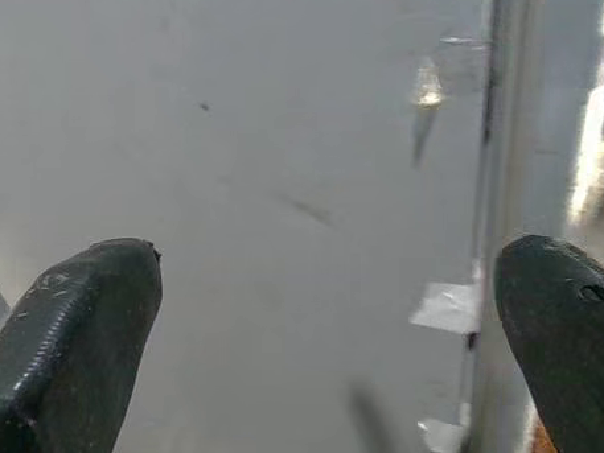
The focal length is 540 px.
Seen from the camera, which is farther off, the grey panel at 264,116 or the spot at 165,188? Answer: the spot at 165,188
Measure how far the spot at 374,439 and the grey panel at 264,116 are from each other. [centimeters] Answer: approximately 28cm
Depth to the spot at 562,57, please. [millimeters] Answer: approximately 224mm
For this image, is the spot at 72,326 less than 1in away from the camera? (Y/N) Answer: N
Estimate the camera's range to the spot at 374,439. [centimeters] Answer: approximately 43cm
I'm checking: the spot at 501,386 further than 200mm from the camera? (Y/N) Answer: Y
